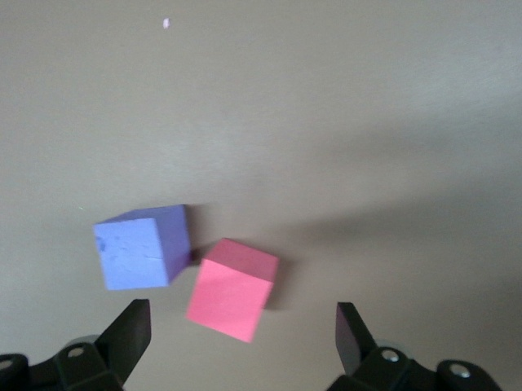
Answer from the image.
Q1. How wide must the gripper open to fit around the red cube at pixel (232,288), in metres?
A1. 0.061 m

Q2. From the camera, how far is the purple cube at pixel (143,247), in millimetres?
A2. 267 mm

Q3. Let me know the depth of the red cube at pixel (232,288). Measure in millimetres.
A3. 262 mm

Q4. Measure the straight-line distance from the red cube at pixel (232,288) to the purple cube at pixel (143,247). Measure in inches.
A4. 3.3 in

